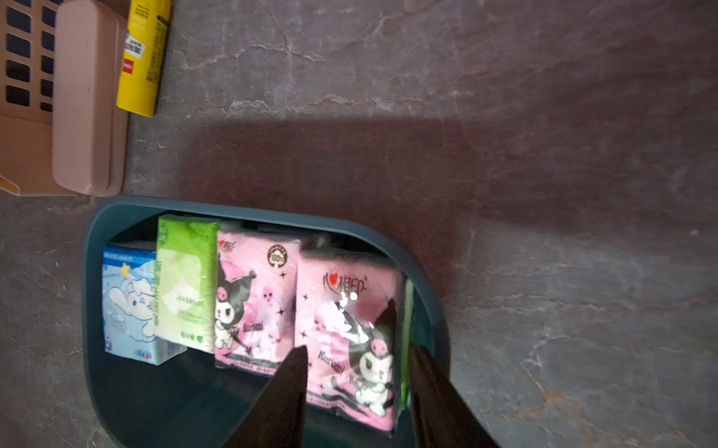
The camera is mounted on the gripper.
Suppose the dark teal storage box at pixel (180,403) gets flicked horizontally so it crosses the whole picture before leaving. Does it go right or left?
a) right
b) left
a)
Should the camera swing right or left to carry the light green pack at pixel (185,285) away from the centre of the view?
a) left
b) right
b)
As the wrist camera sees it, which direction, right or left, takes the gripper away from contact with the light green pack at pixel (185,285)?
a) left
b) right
b)
